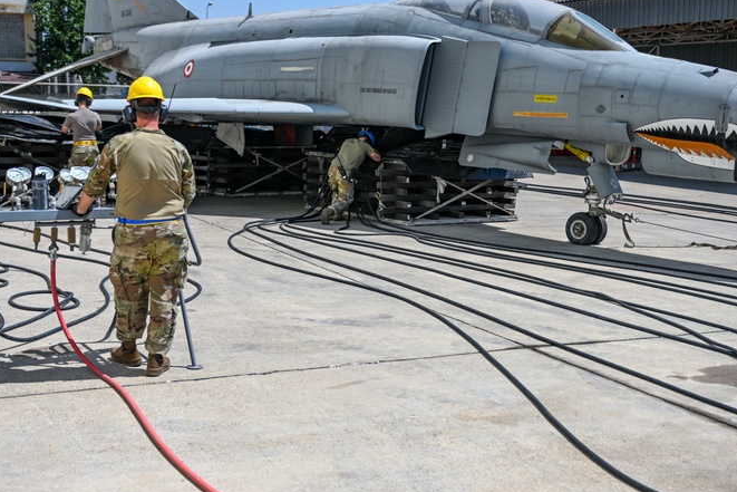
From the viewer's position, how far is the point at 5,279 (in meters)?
9.16

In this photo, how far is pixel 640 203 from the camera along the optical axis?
1834 centimetres

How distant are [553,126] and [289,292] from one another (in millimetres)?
4666

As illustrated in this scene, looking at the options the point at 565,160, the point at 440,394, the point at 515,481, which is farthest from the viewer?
the point at 565,160

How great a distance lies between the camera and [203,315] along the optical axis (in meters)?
7.87

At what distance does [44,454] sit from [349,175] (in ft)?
29.5

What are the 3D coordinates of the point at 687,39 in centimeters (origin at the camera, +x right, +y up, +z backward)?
(957, 618, -2920)

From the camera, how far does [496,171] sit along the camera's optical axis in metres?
13.9

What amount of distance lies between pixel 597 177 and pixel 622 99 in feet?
3.52

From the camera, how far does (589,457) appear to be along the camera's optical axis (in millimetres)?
4716

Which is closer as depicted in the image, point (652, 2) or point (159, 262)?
point (159, 262)

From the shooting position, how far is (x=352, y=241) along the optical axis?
39.3 feet

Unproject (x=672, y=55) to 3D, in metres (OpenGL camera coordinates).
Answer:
(10.47, 6.56, -33.49)

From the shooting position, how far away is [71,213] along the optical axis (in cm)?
641

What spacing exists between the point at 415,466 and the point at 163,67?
14.4 metres

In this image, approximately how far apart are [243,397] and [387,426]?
0.96 meters

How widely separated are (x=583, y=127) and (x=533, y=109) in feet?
2.46

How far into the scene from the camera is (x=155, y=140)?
241 inches

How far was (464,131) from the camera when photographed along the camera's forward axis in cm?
1269

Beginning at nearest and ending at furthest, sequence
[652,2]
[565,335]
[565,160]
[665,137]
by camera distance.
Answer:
[565,335] < [665,137] < [652,2] < [565,160]

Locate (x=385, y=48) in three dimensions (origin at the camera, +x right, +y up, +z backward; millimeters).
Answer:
(231, 2692, -13391)

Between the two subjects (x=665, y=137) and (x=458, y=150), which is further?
(x=458, y=150)
